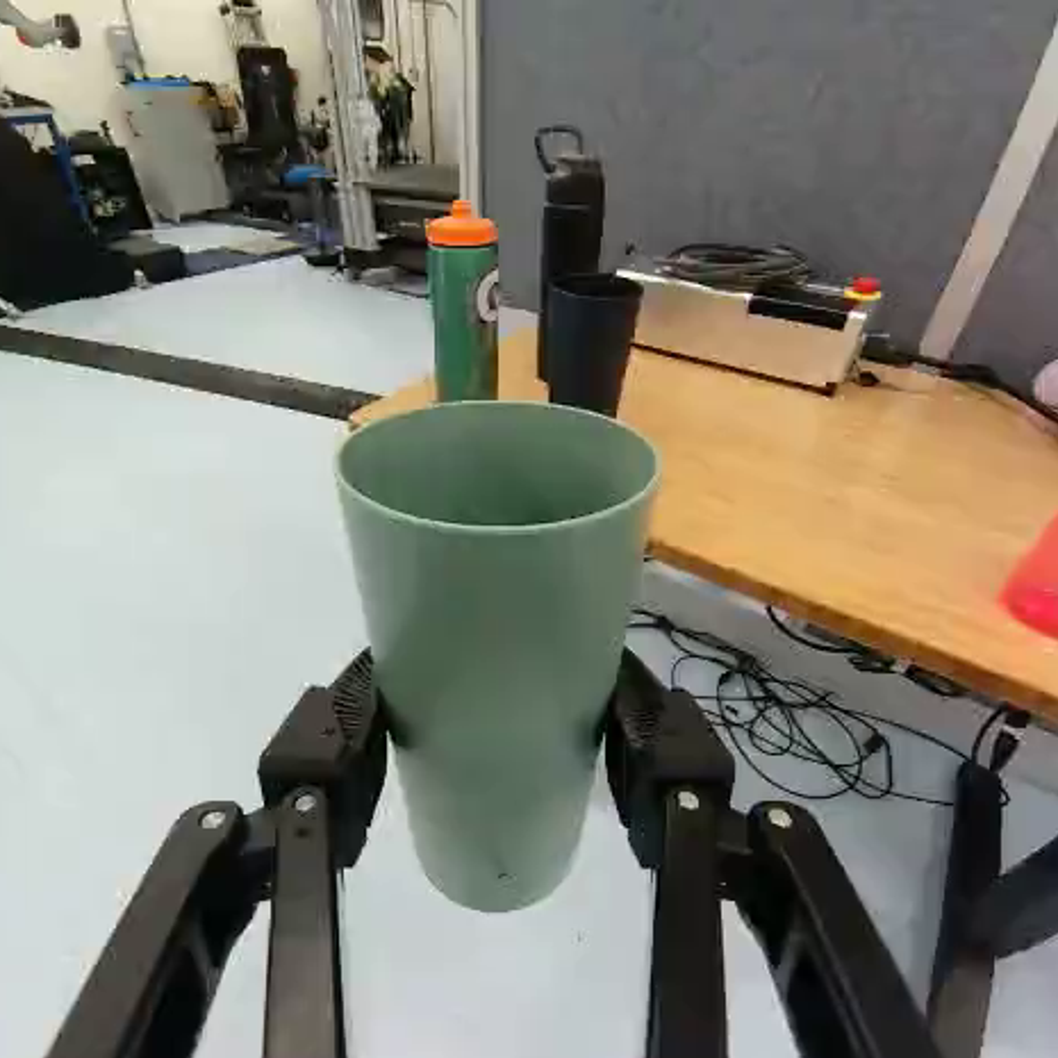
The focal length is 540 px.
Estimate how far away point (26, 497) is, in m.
1.68
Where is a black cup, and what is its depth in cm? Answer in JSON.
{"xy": [594, 306], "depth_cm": 47.9}
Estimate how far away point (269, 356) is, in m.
2.65
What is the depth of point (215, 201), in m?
5.74
